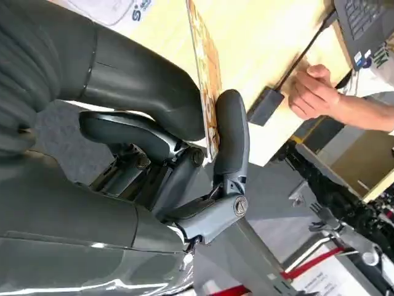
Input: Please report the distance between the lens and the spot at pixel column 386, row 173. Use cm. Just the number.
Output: 216.0
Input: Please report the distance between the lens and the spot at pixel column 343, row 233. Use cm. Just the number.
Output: 167.7
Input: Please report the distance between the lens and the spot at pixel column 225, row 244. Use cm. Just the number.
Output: 136.0
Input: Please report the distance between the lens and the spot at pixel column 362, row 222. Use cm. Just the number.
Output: 170.6
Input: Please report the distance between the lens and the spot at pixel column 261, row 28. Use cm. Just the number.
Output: 36.0
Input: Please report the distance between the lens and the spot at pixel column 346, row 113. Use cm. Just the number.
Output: 55.9
